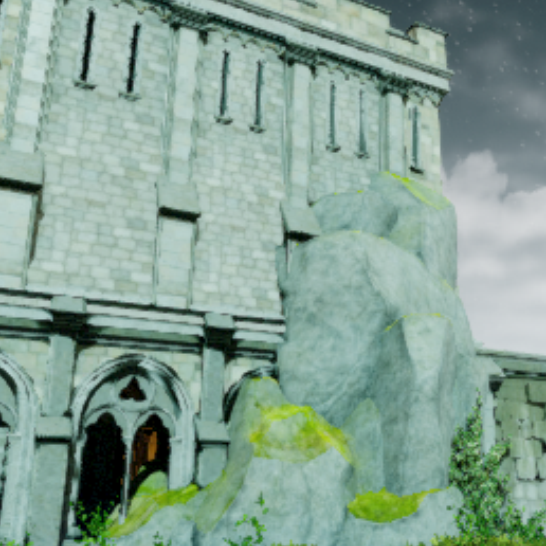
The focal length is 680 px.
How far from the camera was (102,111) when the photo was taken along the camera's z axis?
17.7 meters

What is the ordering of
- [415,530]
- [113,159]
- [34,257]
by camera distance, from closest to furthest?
[415,530] → [34,257] → [113,159]

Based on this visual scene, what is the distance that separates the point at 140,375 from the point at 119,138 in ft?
19.1

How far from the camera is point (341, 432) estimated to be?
15781mm

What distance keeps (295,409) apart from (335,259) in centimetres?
379

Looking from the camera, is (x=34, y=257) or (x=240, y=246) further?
(x=240, y=246)

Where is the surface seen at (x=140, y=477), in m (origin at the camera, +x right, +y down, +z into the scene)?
(-3.06, 5.01, 17.15)

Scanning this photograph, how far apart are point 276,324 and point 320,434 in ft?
10.3

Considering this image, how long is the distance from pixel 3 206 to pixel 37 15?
509 centimetres

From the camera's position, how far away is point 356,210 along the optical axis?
715 inches

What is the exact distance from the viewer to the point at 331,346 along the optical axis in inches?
641

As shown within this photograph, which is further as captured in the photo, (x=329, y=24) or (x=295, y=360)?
(x=329, y=24)

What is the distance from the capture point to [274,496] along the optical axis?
14113 mm

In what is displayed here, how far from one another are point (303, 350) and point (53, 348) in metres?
5.41

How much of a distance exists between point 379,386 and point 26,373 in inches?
298

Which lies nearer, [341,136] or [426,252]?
[426,252]

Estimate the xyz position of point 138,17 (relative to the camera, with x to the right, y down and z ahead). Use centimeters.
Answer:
(-326, -657, 1885)

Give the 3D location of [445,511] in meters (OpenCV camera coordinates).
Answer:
(3.84, 5.27, 14.28)

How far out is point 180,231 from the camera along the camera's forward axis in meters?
16.8

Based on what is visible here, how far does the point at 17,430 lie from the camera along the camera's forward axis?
49.1 feet

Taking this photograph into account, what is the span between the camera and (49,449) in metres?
14.3

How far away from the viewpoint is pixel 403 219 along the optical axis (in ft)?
61.5

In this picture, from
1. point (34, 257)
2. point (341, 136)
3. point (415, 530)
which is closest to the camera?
point (415, 530)
